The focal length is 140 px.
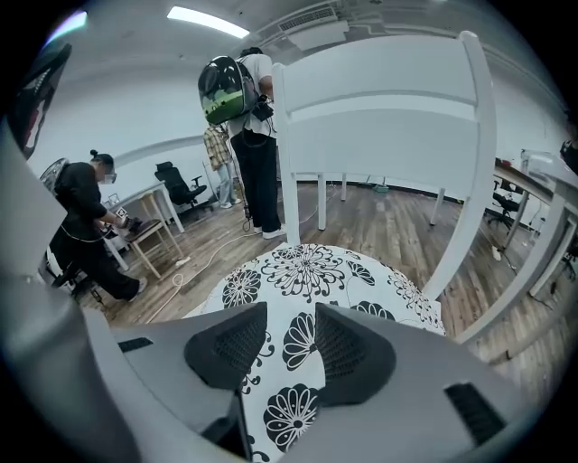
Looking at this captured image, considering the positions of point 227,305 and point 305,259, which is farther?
point 305,259

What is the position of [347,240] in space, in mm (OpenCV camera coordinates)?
(469, 50, 1049)

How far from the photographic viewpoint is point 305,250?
300 mm

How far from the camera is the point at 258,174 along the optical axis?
0.953 metres

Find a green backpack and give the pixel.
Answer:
(226, 91)

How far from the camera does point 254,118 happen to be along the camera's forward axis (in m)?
0.705

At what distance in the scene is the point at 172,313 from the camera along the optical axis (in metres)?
0.630

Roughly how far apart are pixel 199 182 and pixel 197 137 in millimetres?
922

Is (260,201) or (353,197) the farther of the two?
(353,197)

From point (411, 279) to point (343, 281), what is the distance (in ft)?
2.629

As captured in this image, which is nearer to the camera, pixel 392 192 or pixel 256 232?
pixel 256 232

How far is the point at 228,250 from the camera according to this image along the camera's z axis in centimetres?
113.4

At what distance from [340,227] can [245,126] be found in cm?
113.0

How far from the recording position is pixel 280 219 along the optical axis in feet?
4.984

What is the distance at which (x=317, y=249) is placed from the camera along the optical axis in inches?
11.72

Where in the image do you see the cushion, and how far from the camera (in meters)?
(311,267), 0.254 meters

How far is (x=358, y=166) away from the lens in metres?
0.186

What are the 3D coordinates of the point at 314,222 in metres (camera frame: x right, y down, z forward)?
(0.257, -0.120, 1.354)

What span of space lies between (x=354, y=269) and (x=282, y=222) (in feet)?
4.099
